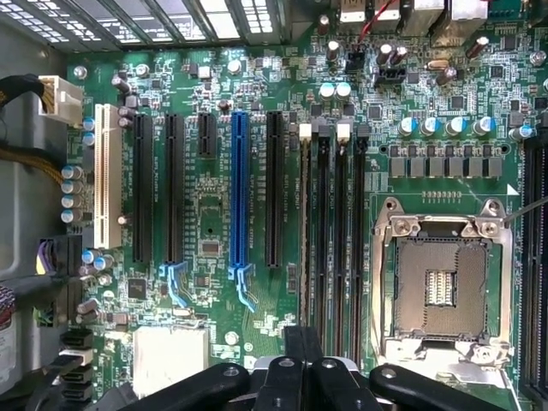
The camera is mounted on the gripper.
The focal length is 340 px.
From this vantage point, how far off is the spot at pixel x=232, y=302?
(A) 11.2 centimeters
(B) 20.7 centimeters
(B) 20.7 centimeters
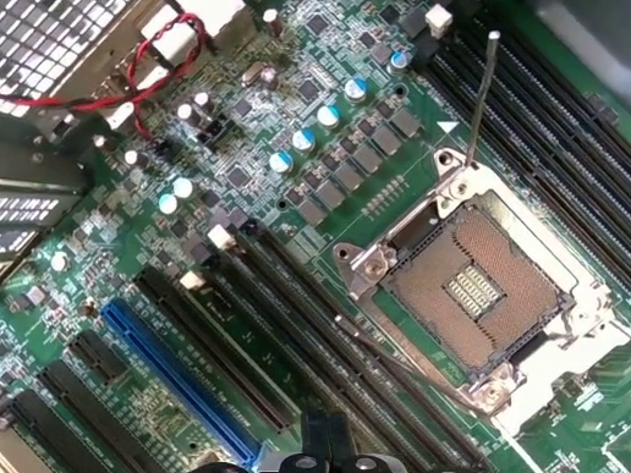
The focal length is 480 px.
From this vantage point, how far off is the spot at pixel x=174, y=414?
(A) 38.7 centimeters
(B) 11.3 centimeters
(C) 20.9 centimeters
(C) 20.9 centimeters
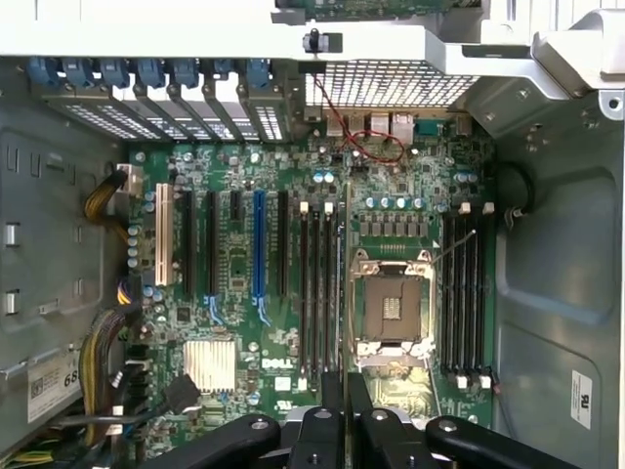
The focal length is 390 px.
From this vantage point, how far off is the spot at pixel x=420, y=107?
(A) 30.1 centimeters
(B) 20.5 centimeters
(A) 30.1 centimeters
